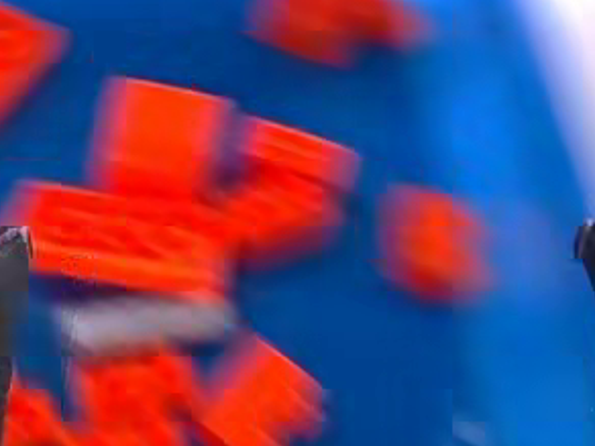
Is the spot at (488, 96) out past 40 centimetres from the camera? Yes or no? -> No.
